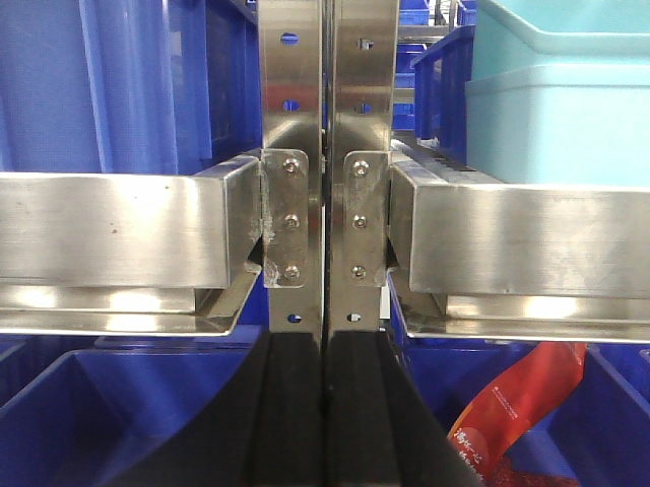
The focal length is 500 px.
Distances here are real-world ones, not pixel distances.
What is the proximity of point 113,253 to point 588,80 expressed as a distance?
13.63 inches

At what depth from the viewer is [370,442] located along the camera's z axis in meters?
0.073

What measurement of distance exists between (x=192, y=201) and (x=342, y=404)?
21.8 centimetres

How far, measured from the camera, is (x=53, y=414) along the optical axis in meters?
0.823

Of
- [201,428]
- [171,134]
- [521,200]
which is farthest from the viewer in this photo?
[171,134]

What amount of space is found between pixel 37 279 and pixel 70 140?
0.106 m

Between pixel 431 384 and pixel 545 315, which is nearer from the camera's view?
pixel 545 315

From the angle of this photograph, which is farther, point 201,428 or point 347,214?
point 347,214

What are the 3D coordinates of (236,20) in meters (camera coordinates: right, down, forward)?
(-0.090, -0.235, 0.588)

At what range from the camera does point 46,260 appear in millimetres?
296

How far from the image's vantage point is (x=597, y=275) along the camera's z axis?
29.6 centimetres

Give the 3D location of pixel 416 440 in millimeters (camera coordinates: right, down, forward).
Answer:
(15, 32, 73)

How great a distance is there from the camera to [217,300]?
1.253ft

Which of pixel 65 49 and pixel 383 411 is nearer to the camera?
pixel 383 411

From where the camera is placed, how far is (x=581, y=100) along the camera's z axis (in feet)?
1.221

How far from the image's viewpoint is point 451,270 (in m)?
0.303

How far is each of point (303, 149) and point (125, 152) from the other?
133 millimetres

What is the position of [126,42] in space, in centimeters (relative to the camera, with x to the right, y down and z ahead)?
(-12.5, -12.0, 33.7)

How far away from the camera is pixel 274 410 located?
0.266 feet

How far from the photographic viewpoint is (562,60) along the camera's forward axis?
0.376 m

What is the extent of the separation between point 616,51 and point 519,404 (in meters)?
0.663

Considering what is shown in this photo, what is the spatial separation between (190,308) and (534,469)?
31.06 inches

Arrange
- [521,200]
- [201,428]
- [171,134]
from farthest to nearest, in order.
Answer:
[171,134], [521,200], [201,428]
